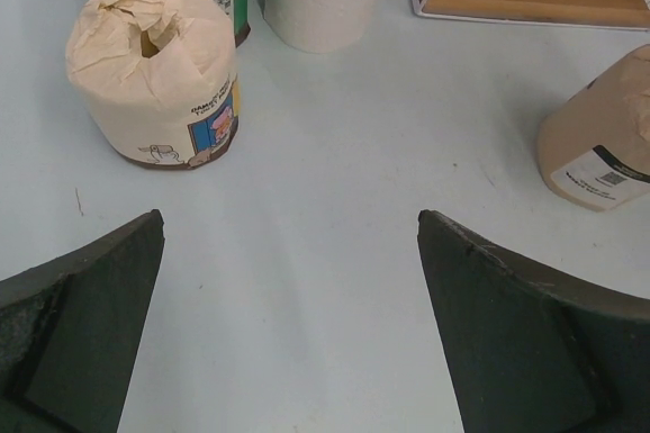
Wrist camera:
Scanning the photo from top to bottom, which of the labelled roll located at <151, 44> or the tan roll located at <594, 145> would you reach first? the labelled roll
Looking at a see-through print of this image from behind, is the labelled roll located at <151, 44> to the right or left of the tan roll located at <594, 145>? right
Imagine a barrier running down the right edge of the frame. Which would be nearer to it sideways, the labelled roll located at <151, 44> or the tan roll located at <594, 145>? the tan roll
